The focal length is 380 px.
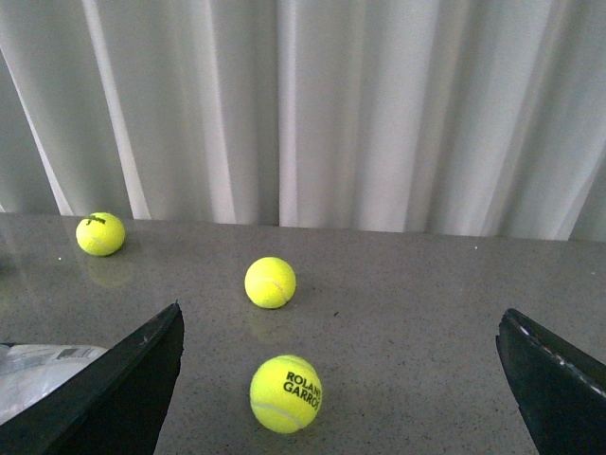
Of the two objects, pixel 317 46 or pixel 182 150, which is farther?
pixel 182 150

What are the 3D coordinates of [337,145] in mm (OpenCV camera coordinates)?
(59, -149, 649)

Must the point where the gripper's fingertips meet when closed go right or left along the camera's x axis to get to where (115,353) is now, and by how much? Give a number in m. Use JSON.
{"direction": "left", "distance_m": 0.047}

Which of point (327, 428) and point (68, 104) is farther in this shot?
point (68, 104)

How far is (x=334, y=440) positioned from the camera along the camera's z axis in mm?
355

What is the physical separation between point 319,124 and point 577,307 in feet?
1.553

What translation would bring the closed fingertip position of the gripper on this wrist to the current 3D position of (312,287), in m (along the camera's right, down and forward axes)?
(0.006, 0.060, 0.460)

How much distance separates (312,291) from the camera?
551 mm

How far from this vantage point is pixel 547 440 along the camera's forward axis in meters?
0.082

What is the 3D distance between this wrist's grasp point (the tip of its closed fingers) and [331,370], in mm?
355

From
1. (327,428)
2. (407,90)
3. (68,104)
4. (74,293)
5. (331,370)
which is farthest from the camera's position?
(68,104)

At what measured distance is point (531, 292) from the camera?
0.567 meters

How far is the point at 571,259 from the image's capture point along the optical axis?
0.650 meters

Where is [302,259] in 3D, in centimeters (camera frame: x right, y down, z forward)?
(-0.2, 4.5, 62.8)

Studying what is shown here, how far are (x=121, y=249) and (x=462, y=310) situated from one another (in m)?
0.547

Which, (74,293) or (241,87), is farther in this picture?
(241,87)

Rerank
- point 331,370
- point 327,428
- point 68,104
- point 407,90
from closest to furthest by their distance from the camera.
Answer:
point 327,428
point 331,370
point 407,90
point 68,104

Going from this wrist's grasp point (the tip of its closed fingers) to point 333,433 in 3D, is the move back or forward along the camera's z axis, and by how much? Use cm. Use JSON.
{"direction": "forward", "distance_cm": 26.0}

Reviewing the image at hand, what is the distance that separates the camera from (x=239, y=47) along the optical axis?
557 millimetres

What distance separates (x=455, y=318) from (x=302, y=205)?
1.063 ft

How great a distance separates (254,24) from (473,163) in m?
0.425

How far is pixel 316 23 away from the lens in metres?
0.537

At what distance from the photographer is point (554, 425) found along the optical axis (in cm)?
8.0

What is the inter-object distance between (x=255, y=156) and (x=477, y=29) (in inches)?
15.66

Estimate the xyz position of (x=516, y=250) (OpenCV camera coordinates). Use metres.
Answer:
(0.382, 0.033, 0.671)

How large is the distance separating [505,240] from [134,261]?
2.163 ft

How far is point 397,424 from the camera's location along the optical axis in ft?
1.221
